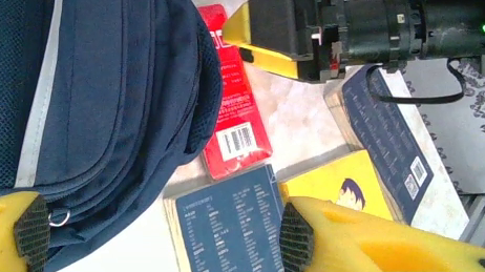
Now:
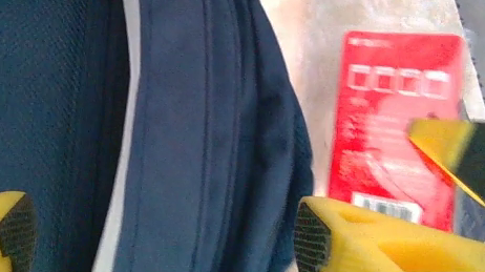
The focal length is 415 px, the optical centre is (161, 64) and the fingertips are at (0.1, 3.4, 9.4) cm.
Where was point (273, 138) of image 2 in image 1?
[180, 36]
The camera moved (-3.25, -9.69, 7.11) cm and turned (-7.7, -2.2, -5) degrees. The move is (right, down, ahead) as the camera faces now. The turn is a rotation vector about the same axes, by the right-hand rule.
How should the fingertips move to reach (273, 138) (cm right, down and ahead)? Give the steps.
In image 1: (180, 36)
Lens distortion: small
With the camera's turn undone = (180, 36) rotated by (7.7, 2.2, 5) degrees = (201, -18)
Shift in y = -18 - 138 = -156 px
Pixels from centre = -18 - 64 = -82 px
Depth = (focal length × move down - pixels from centre × move ahead) / shift = (415 × (-9.69) - (-82) × 7.11) / (-156) = (-4021.35 - (-583.02)) / (-156) = -3438.33 / (-156) = 22.0 cm
Right of the camera = (x - centre x) × depth / focal length = (273 - 161) × 22.0 / 415 = 5.9 cm
Down from the camera = (y - centre y) × depth / focal length = (138 - 64) × 22.0 / 415 = 3.9 cm
Offset = (right, down, depth) - fingertips = (5.9, 3.9, 22.0) - (0.1, 3.4, 9.4) = (5.8, 0.5, 12.6) cm
Would closing now pinch that exact spot? no
